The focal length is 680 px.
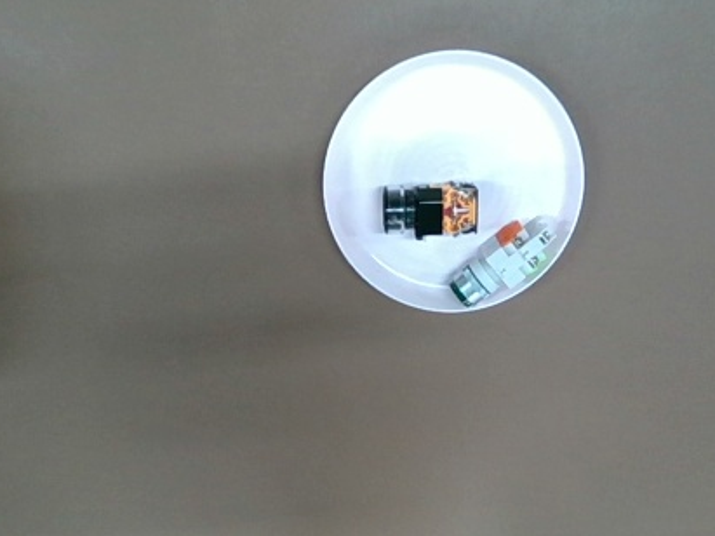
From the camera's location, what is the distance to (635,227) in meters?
0.493

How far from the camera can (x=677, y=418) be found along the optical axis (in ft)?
1.744

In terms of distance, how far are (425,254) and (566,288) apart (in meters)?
0.112

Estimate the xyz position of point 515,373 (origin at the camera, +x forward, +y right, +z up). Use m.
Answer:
(0.531, 0.128, -0.085)

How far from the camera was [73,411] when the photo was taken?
56.9 cm

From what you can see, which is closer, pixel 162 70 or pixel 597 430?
pixel 162 70

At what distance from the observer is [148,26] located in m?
0.481

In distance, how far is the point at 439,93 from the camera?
0.477 m

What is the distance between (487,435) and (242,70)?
0.340 m

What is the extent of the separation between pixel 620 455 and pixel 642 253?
0.176 meters

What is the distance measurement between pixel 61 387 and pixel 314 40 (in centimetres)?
34.3

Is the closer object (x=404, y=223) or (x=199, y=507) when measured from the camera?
(x=404, y=223)

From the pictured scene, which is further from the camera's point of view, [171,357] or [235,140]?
[171,357]

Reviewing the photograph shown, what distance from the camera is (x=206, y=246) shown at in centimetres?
52.2

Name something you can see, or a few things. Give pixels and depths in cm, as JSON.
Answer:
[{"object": "switch", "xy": [507, 258], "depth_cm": 47.0}]

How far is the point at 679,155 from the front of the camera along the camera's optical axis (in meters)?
0.476

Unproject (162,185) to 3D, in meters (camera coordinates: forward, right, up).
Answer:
(0.511, -0.142, 0.060)

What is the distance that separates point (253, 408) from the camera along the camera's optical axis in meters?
0.556
